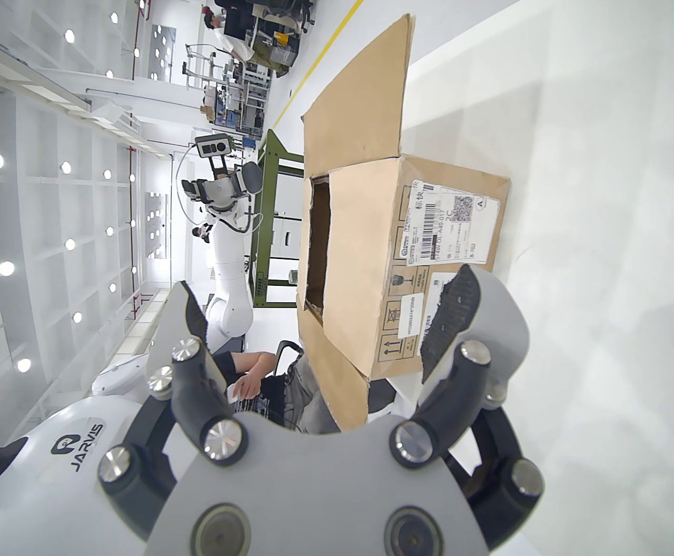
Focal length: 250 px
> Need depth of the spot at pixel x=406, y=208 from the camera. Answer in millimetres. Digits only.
237
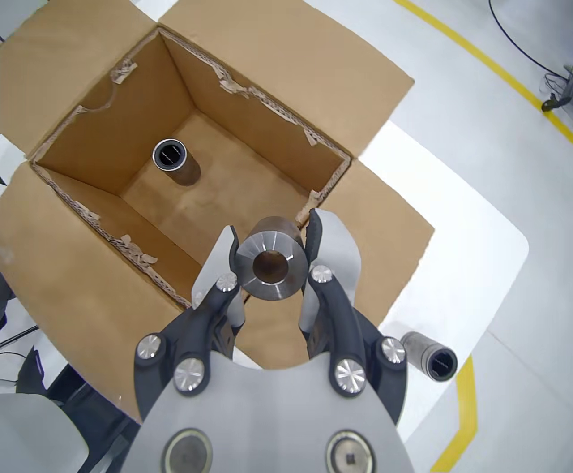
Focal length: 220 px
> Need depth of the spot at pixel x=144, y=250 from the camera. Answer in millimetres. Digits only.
245
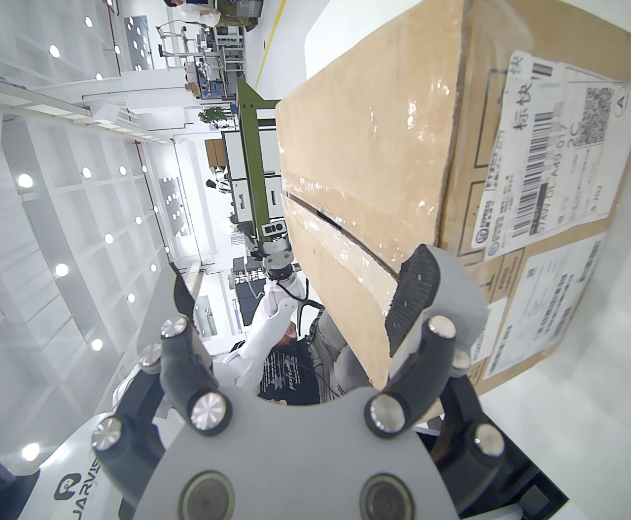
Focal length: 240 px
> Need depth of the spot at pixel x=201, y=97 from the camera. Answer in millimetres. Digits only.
5224
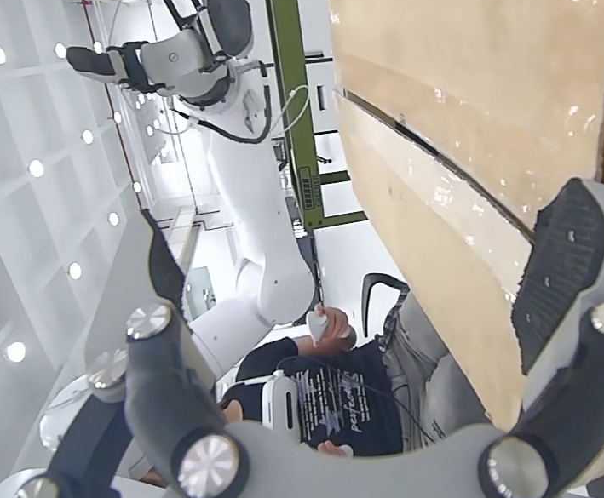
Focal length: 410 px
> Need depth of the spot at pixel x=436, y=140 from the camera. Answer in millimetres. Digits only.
169
